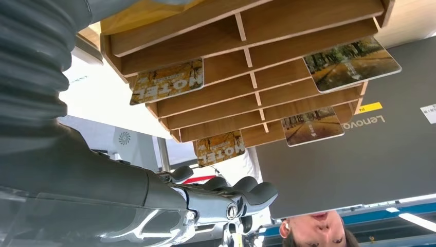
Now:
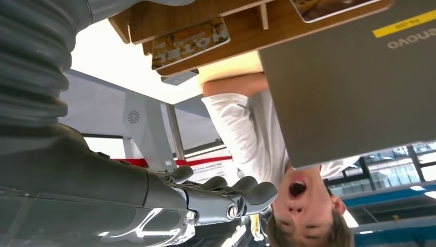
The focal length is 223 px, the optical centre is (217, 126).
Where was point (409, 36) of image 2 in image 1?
[357, 120]
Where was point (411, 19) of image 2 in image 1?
[360, 107]
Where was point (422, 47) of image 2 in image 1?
[366, 130]
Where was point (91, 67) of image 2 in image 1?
[107, 118]
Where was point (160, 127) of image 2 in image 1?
[150, 149]
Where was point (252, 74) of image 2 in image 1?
hidden
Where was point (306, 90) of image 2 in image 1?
[284, 155]
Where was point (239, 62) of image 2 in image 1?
hidden
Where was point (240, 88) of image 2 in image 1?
hidden
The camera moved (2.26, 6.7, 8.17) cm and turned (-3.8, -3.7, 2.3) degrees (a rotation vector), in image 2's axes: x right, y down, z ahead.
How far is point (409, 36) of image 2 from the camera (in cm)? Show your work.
Same point in image 1: (357, 120)
Lens distortion: small
Corrected for the turn = (357, 120) rotated by (3.8, 3.7, -2.3) degrees = (378, 98)
Disparity in y = 98 - 36 = 62 px
Pixels from centre = 98 - 126 = -28 px
Depth = (focal length * move down - pixels from centre * move ahead) / disparity = (223 * 6.7 - (-28) * 8.17) / 62 = (1494.1 - (-228.76)) / 62 = 1722.86 / 62 = 27.8 cm
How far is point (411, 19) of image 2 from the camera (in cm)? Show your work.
Same point in image 1: (360, 107)
Lens distortion: small
Corrected for the turn = (360, 107) rotated by (3.8, 3.7, -2.3) degrees = (381, 84)
Disparity in y = 84 - 19 = 65 px
Pixels from centre = 84 - 126 = -42 px
Depth = (focal length * move down - pixels from centre * move ahead) / disparity = (223 * 6.7 - (-42) * 8.17) / 65 = (1494.1 - (-343.14)) / 65 = 1837.24 / 65 = 28.3 cm
